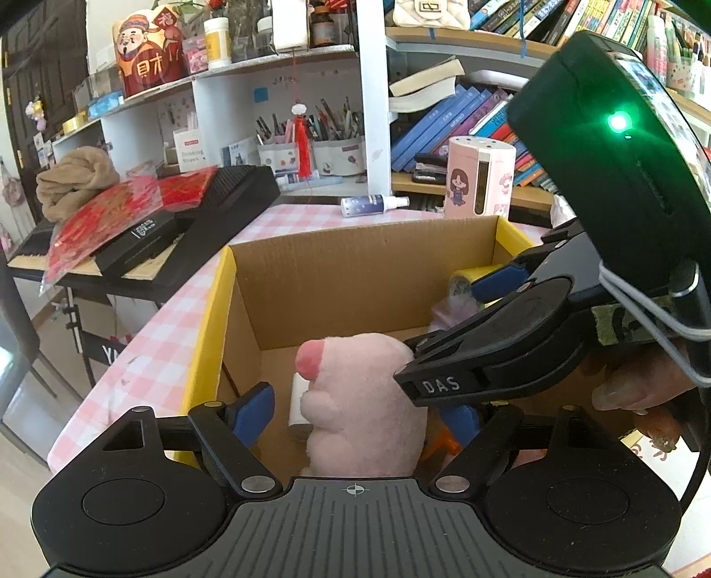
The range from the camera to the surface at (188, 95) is seventy-eight centimetres.
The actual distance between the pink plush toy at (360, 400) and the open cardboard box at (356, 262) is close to fourteen centimetres.
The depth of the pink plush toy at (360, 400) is sixteen centimetres.
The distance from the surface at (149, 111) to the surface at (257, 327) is ninety-nine centimetres.
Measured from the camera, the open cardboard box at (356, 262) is twenty-seven centimetres away.
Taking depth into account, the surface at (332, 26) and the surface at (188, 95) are fifty-nine centimetres apart.
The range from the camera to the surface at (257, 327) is twenty-nine centimetres.
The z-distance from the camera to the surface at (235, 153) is seventy-one centimetres.
